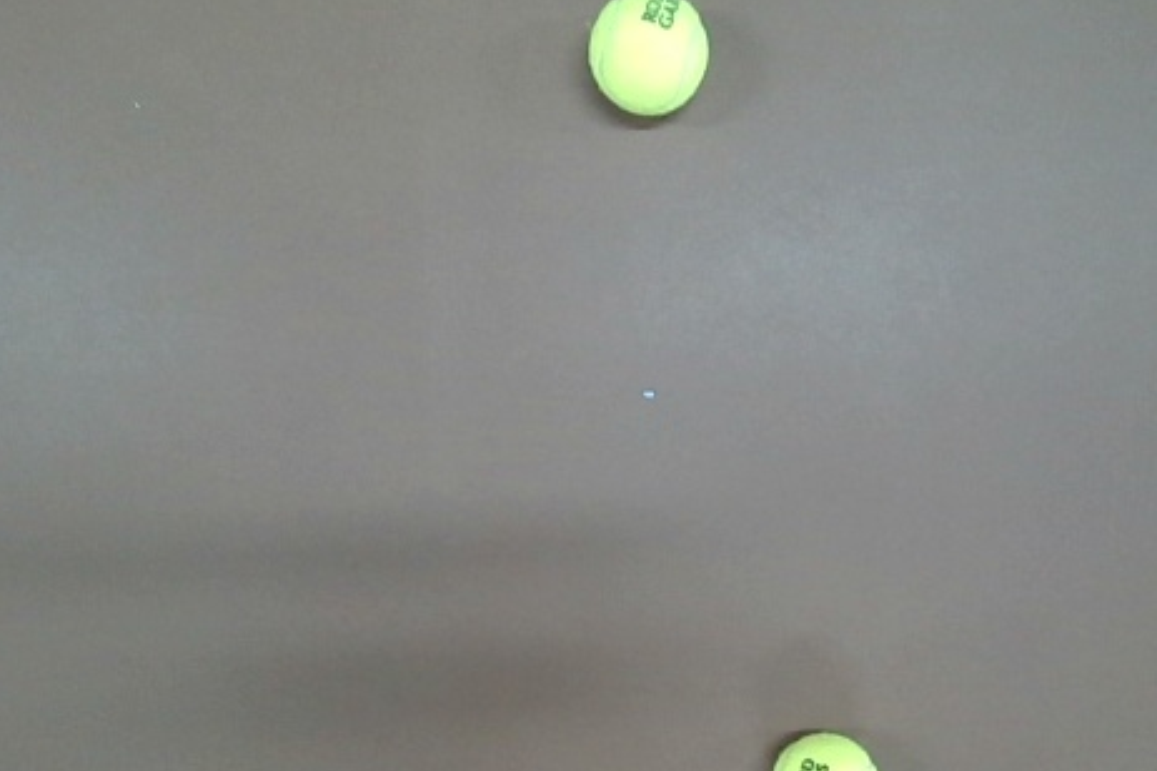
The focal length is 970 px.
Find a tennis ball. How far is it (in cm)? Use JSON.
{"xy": [647, 41], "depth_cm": 53.4}
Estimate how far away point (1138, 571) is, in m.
0.634
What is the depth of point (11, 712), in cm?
66.3
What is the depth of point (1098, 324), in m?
0.611
